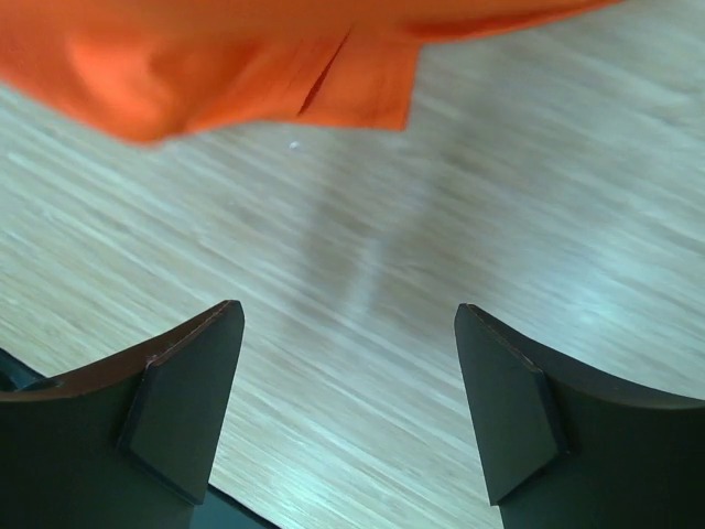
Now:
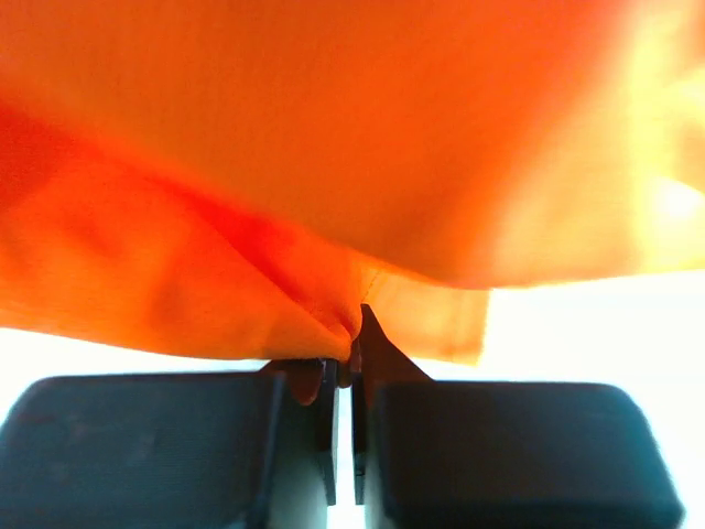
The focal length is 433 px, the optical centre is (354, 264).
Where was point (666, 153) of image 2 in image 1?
out of view
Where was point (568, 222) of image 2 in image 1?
out of view
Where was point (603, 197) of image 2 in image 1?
out of view
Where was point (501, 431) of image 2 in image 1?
on the gripper
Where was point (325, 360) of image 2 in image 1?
on the gripper
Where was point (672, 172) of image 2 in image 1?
out of view
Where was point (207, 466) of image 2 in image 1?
on the gripper
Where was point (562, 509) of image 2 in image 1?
on the gripper
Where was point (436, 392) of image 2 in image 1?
on the gripper
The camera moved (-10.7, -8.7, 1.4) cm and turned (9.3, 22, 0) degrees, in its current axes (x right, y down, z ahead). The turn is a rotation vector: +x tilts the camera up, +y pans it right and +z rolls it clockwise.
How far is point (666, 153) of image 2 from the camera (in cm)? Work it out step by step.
In image 1: out of view, so can't triangulate
Estimated depth ≈ 17.3 cm
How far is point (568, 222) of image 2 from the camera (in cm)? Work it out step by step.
In image 1: out of view, so can't triangulate
Estimated depth ≈ 17.2 cm
